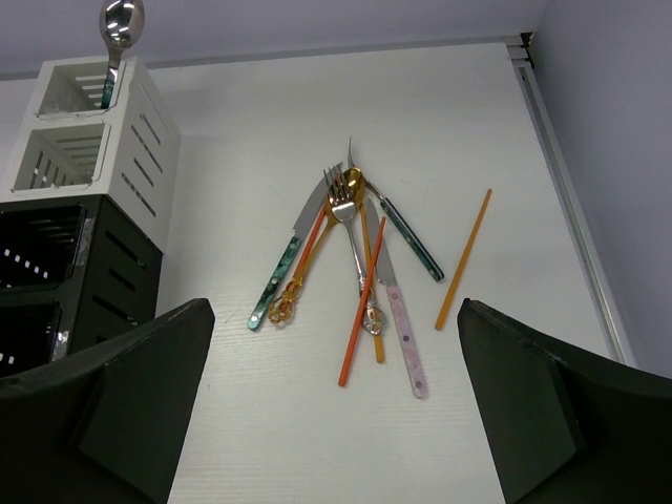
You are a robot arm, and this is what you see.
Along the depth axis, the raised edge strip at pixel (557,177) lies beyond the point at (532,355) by 412 millimeters.
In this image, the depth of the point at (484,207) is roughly 480 millimeters.
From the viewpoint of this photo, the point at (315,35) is 623 millimeters away.
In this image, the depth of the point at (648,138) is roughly 407 millimeters.
